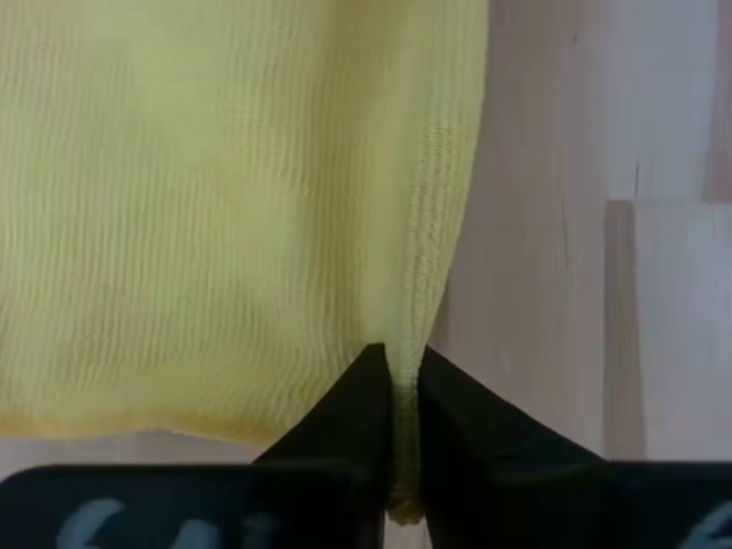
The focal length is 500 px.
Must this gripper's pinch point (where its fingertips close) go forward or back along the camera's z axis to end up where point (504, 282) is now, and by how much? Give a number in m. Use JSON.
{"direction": "forward", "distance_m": 0.028}

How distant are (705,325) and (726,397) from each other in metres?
0.022

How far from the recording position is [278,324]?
120 mm

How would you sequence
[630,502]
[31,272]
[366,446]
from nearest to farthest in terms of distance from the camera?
[630,502], [366,446], [31,272]

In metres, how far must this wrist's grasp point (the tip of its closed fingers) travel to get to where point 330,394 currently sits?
0.033

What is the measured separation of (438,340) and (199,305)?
0.210 feet

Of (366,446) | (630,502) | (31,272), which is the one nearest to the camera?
(630,502)

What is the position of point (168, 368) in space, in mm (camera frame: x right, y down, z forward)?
(-50, 24, 121)

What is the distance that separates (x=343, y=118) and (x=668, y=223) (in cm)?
9.6

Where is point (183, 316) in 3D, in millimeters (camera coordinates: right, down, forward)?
(-46, 11, 121)

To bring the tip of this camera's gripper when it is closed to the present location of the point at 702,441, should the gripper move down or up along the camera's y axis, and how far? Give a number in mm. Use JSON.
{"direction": "down", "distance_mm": 28}

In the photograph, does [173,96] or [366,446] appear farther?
[173,96]

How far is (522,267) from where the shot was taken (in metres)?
0.138

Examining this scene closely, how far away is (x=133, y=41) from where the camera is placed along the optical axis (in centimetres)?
12.2

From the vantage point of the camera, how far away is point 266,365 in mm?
120

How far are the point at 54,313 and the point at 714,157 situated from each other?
0.600ft

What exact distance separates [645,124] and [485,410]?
0.111 metres

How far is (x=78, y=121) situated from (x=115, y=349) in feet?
0.191

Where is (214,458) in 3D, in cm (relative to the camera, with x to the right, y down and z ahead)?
(-4.1, 4.9, 13.0)

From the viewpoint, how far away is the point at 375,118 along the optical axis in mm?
121

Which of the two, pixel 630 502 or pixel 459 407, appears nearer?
pixel 630 502

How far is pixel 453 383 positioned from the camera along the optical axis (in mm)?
84

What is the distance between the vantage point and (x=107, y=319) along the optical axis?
120 mm

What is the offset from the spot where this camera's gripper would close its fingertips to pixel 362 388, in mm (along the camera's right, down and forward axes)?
(-7, -2, -29)

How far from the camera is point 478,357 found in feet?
0.450

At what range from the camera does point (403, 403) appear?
0.088 meters
